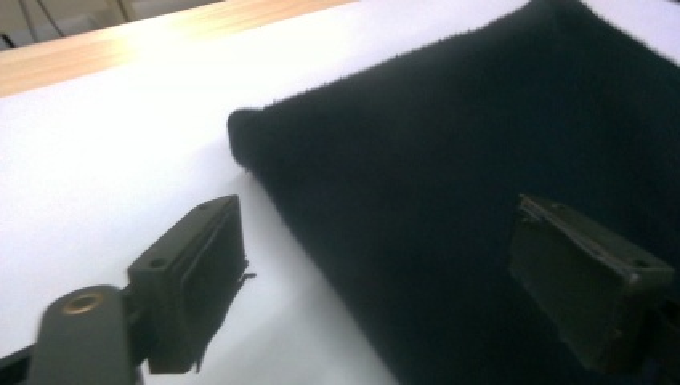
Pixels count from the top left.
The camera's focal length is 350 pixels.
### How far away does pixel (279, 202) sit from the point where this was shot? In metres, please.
0.16 metres

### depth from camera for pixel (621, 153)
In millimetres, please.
201 millimetres

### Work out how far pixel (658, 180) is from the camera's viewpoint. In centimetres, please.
19 centimetres

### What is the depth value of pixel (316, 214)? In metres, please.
0.16 metres

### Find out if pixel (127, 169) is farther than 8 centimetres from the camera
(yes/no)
yes

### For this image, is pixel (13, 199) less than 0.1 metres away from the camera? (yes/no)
no

